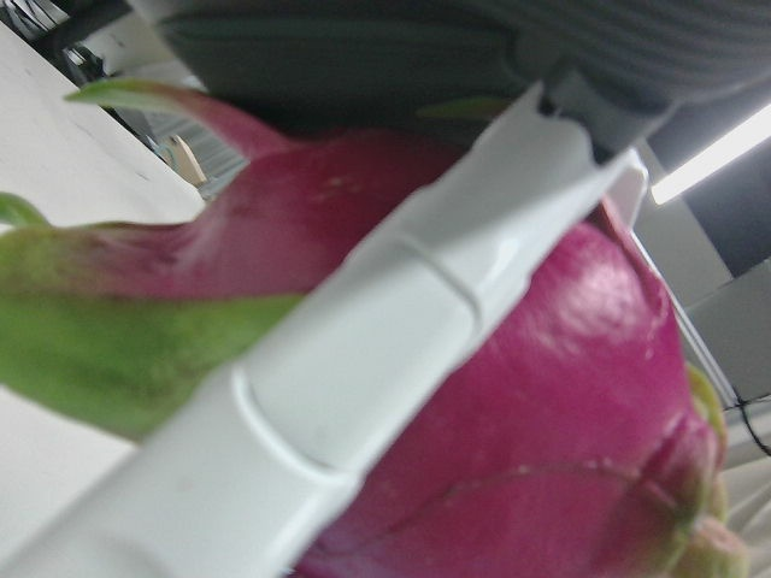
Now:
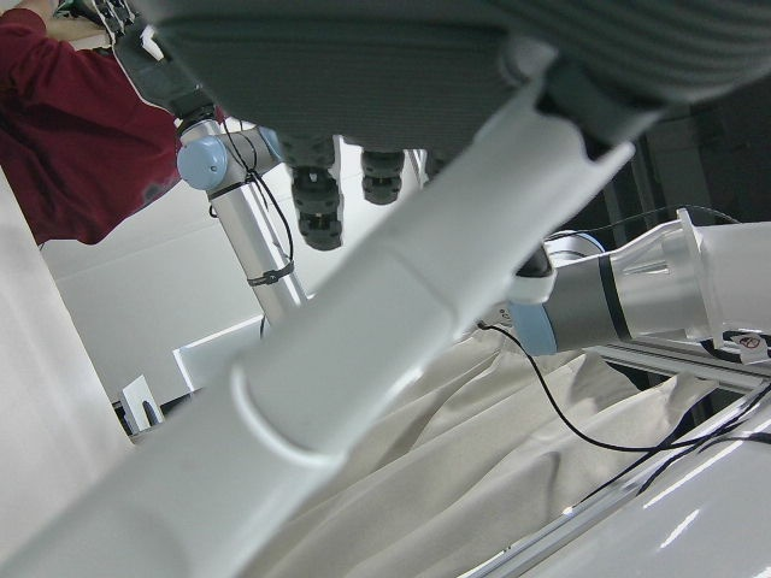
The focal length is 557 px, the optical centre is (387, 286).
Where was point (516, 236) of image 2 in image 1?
moved
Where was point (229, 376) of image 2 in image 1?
on the gripper
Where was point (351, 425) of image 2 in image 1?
moved
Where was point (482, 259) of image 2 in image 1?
moved
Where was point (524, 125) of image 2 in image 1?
moved
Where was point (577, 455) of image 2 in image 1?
out of view
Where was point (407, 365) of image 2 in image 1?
moved
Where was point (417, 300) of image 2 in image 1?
moved
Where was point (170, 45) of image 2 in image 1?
on the gripper
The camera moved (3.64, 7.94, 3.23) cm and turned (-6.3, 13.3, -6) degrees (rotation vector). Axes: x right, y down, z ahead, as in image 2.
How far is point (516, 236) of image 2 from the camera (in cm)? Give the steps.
Match in image 1: it moved, so can't triangulate
Depth by eye ≈ 8.3 cm
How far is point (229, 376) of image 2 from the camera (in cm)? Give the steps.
Match in image 1: it moves with the camera, so can't triangulate
Depth by eye ≈ 9.0 cm
